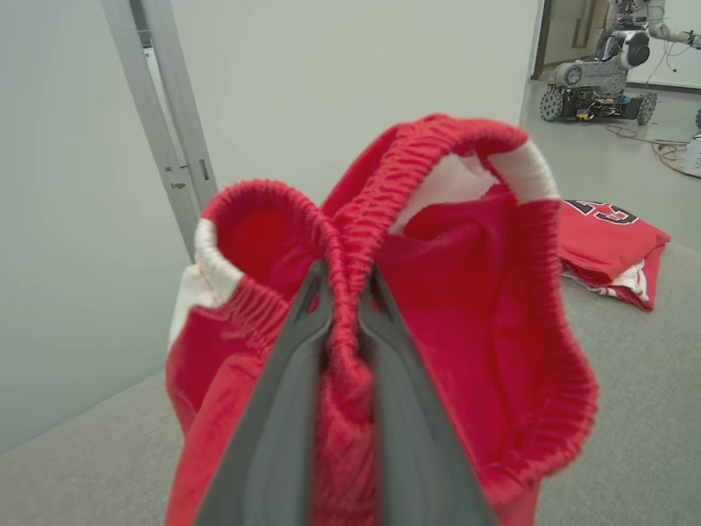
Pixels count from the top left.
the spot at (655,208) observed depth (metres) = 1.36
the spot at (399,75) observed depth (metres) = 0.74
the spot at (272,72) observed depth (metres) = 0.57
